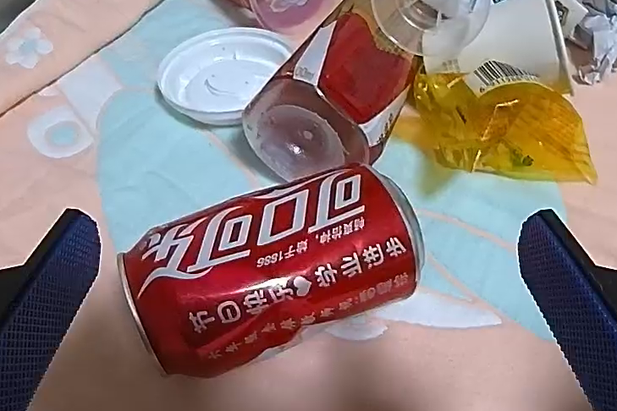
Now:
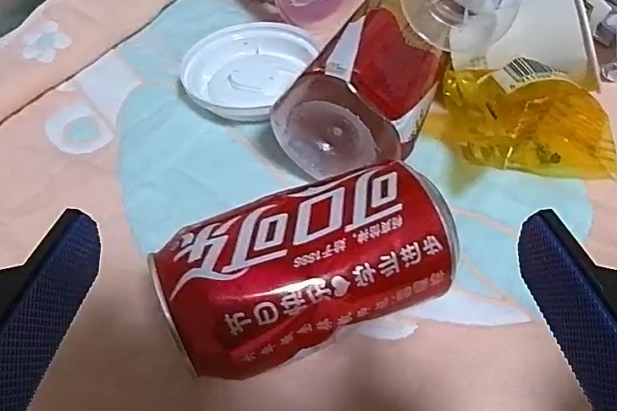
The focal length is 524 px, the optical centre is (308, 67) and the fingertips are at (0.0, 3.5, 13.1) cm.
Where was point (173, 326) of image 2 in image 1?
[140, 324]
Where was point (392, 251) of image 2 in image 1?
[354, 253]
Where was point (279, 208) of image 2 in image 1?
[244, 209]
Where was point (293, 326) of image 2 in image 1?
[256, 325]
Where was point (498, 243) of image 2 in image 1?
[472, 246]
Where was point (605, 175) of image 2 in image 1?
[580, 178]
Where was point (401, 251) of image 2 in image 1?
[363, 252]
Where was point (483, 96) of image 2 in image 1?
[454, 100]
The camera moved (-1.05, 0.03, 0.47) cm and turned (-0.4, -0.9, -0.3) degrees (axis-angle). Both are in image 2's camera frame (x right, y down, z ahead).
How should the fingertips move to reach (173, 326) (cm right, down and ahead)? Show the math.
Match in image 1: (140, 324)
Lens distortion: too large to triangulate
Depth by eye ~ 15.8 cm
Right of the camera ~ -4.6 cm
Down from the camera ~ 8.8 cm
Offset = (right, down, depth) - fingertips = (-4.6, 8.8, 15.8) - (0.0, 3.5, 13.1) = (-4.6, 5.3, 2.7) cm
Between the fingers? no
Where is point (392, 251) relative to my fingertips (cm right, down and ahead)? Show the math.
Match in image 1: (354, 253)
Lens distortion: small
Without the rotation = (354, 253) rotated by (0.4, 0.9, 0.3) degrees = (361, 249)
Disparity in x = 361 - 392 = -31 px
Pixels from centre = 361 - 308 = 53 px
Depth = (focal length * move right - pixels from centre * move ahead) / disparity = (524 * (-1.05) - 53 * 0.47) / (-31) = (-550.2 - 24.91) / (-31) = -575.11 / (-31) = 18.6 cm
Right of the camera ~ 3.1 cm
Down from the camera ~ 6.9 cm
Offset = (right, down, depth) - fingertips = (3.1, 6.9, 18.6) - (0.0, 3.5, 13.1) = (3.1, 3.4, 5.5) cm
Between the fingers? no
